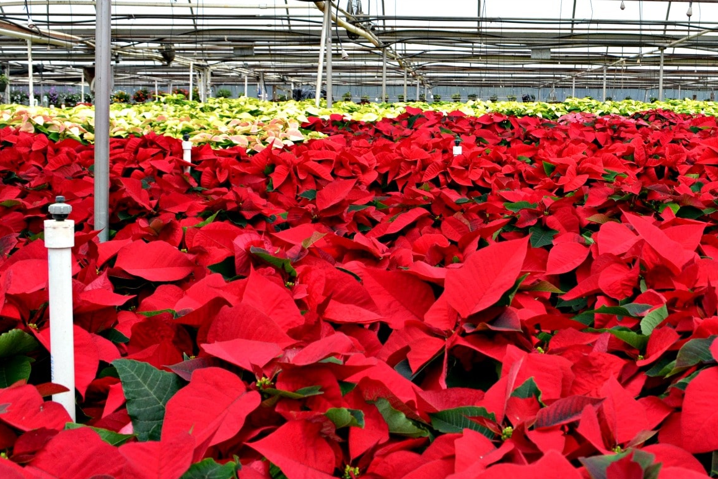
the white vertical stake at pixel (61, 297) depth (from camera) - 1.39 m
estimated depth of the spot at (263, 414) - 1.19 m
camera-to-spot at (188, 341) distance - 1.45 m
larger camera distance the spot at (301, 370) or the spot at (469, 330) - the spot at (469, 330)
